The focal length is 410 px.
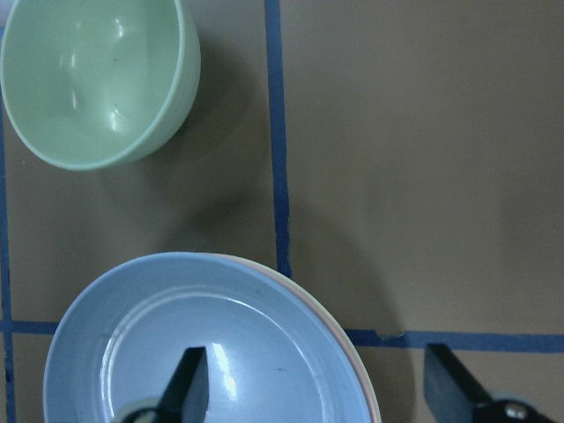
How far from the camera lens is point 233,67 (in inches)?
10.70

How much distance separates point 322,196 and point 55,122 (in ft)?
0.610

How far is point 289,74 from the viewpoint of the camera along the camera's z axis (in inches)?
10.24

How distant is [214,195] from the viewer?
0.905ft

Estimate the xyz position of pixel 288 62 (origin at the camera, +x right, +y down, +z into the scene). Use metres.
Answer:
(0.003, -0.095, 0.260)

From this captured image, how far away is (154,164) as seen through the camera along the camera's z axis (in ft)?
0.954

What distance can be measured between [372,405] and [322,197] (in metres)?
0.118

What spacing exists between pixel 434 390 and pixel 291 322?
114 mm

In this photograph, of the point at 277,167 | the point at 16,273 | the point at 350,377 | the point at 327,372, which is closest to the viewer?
the point at 350,377

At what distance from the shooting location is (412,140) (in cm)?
23.7

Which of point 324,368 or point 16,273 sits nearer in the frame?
point 324,368

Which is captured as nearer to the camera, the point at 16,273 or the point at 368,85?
the point at 368,85

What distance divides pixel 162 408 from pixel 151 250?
19.4 centimetres

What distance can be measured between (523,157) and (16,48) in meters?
0.315

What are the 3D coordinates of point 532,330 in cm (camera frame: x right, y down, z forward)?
(13.2, 6.3, 21.7)

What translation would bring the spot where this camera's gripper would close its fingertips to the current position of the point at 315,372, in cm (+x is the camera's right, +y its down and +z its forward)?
(0.7, 3.8, 8.3)

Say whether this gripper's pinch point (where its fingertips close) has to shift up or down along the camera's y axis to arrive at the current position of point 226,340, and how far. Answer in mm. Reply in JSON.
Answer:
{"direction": "down", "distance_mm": 26}

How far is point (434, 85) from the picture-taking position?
0.233 metres

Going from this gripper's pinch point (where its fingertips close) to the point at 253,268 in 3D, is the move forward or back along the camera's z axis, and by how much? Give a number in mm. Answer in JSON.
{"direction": "forward", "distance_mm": 69}

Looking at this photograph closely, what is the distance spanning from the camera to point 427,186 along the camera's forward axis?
0.767ft

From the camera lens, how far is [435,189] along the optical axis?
0.763 ft

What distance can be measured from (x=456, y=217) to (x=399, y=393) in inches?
4.20

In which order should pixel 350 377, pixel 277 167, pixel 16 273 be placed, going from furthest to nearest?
pixel 16 273 > pixel 277 167 > pixel 350 377

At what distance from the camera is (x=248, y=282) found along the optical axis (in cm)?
24.2

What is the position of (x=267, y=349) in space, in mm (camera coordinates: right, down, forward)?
(-10, 86, 256)

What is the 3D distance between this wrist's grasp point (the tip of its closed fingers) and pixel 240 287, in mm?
98

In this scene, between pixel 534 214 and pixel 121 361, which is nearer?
pixel 534 214
